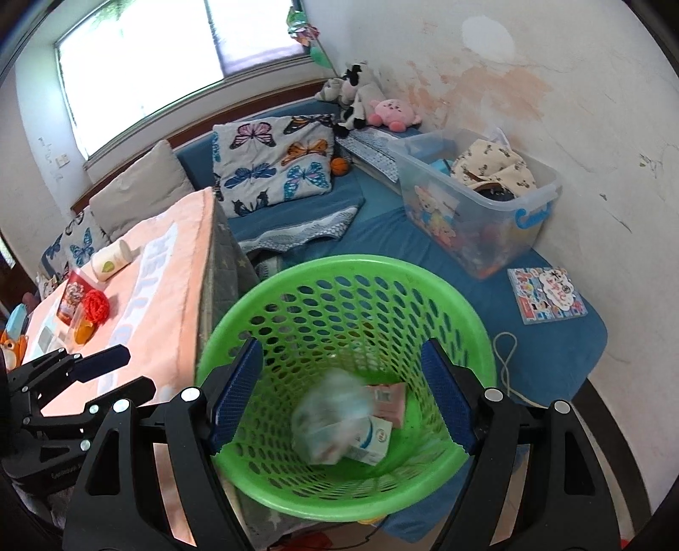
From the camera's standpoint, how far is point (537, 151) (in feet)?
1.623

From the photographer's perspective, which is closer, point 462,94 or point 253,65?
point 462,94

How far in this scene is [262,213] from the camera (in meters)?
1.036

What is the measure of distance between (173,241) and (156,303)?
16.3 centimetres

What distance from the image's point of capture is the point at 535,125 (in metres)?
0.453

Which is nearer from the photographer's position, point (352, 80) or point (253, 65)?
point (352, 80)

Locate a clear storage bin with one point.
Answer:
(479, 198)

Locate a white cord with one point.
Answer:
(505, 365)

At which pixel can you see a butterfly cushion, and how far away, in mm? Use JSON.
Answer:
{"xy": [276, 161], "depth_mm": 1070}

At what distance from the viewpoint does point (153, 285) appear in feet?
1.116

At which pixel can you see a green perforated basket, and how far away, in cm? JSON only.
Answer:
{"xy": [348, 266], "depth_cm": 30.2}

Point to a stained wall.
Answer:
[551, 106]

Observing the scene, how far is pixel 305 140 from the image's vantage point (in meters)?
1.086

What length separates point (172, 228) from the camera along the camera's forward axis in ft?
1.522

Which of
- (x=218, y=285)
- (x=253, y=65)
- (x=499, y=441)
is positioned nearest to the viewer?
(x=499, y=441)

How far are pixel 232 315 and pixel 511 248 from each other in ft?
2.067

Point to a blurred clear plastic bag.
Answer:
(335, 407)

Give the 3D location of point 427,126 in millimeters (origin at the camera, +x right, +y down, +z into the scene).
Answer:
(344, -594, 899)

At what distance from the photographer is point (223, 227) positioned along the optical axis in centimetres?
50.6

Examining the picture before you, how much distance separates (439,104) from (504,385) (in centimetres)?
90.9

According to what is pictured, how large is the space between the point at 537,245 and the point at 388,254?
1.534 ft

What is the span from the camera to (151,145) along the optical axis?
1344 mm

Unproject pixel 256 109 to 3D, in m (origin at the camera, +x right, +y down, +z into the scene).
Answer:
(-0.505, -0.971, 1.272)
